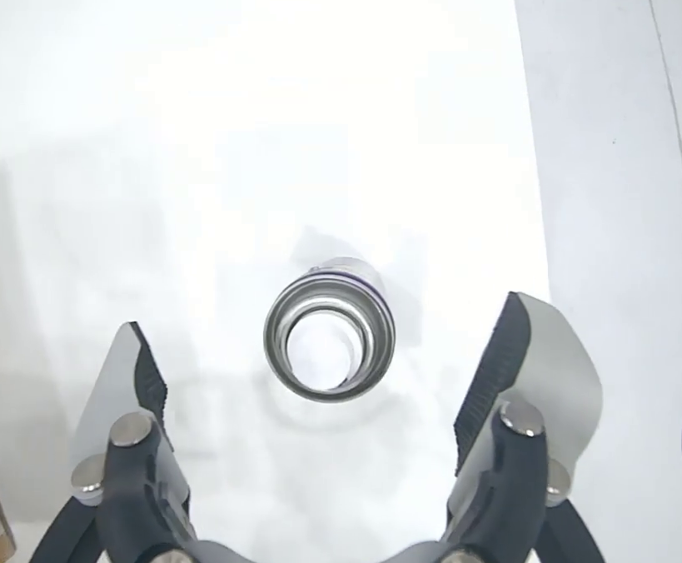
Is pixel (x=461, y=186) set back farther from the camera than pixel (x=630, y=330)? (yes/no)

no

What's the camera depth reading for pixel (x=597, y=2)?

I'd say 74.0cm.

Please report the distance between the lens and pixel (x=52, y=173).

22.2cm from the camera.

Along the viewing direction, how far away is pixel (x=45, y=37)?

I'd estimate 21.2cm.

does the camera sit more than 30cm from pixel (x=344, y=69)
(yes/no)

no

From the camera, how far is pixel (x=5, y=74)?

The depth is 21.6cm.

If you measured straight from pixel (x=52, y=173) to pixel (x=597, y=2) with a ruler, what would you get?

I'd say 94.6cm.

